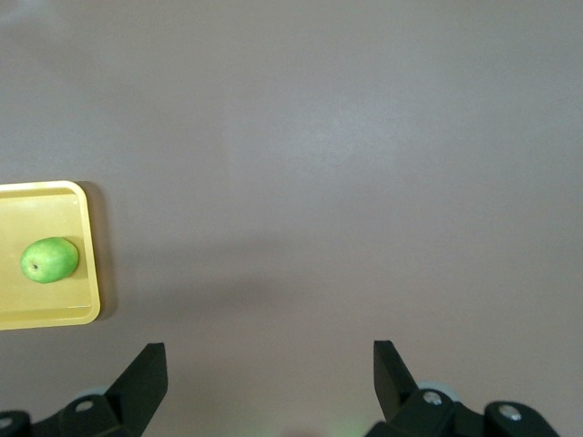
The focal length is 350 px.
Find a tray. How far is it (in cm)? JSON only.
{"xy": [46, 310], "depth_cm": 66.8}
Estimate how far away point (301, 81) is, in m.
0.623
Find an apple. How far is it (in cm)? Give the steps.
Position in the image: (49, 259)
Opposite edges: (41, 239), (57, 281)
Apparent size = √((57 - 41)² + (281 - 239)²) = 45 px
True size ≈ 7.7 cm
Depth = focal length × true size / apparent size = 350 × 7.7 / 45 = 59.9 cm
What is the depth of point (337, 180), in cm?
64.4
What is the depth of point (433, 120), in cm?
63.2
